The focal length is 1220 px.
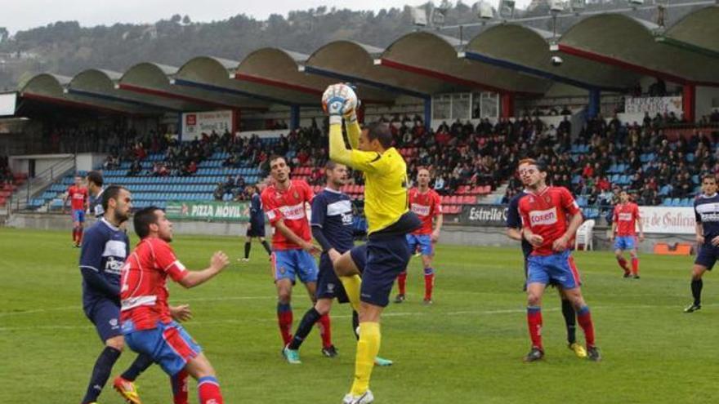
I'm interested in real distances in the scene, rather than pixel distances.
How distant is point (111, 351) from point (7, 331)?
599 centimetres

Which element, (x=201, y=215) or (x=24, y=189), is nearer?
(x=201, y=215)

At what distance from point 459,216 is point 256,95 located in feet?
77.7

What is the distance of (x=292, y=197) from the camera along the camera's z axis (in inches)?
572

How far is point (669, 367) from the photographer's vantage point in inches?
506

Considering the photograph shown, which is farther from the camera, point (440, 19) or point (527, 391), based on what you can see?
point (440, 19)

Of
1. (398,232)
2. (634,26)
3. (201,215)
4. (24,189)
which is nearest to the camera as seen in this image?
(398,232)

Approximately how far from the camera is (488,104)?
60.2m

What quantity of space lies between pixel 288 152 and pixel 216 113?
10.1 meters

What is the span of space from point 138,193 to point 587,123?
2642 centimetres

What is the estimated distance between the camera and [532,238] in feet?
44.1

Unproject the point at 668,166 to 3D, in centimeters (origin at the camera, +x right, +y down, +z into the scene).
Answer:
(1144, -133, 4528)

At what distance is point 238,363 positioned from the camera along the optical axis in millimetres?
13070

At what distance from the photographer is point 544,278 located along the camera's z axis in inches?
535

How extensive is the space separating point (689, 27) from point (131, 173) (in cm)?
3670

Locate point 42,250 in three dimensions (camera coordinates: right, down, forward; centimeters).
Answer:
(-932, 144, 3603)

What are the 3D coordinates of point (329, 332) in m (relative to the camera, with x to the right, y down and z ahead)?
(-0.34, 1.48, 13.81)

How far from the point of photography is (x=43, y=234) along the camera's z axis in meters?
50.9

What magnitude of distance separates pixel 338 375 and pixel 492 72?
4674 cm

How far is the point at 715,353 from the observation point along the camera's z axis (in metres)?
14.0

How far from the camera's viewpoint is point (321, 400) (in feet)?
35.5

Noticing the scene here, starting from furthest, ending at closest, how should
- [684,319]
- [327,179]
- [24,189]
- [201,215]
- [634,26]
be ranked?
1. [24,189]
2. [201,215]
3. [634,26]
4. [684,319]
5. [327,179]
